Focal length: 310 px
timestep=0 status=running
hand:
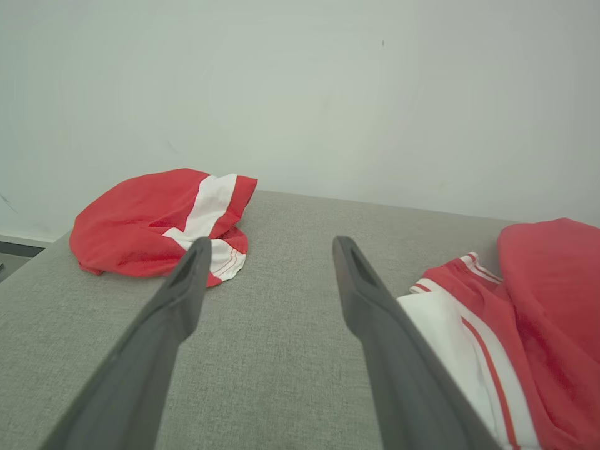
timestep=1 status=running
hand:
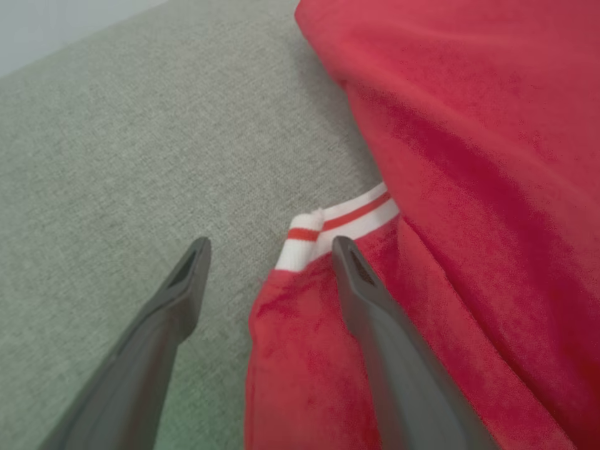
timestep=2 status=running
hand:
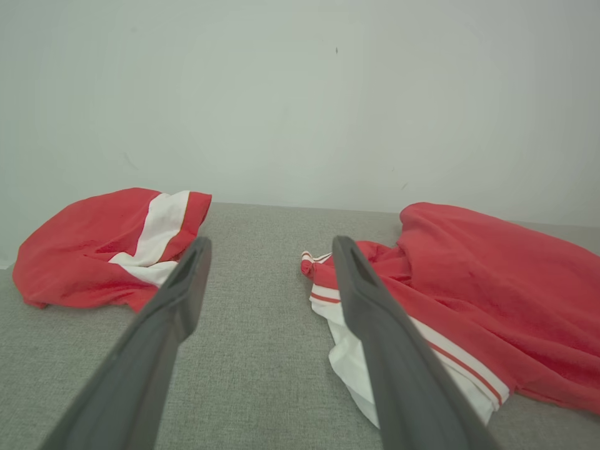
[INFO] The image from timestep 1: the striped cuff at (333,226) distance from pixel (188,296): 6.3cm
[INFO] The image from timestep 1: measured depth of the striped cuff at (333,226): 12.1cm
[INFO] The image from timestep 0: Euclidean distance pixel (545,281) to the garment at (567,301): 2.2cm
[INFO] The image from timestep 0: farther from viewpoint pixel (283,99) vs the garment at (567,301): pixel (283,99)
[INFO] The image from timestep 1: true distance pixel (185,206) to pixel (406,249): 8.7cm
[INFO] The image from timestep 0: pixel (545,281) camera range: 27.7cm
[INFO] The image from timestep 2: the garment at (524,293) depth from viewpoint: 27.4cm
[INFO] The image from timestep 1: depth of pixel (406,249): 10.9cm
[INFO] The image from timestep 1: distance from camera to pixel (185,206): 12.2cm
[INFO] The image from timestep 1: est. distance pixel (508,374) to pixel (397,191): 6.7cm
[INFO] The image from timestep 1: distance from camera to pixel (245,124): 14.8cm
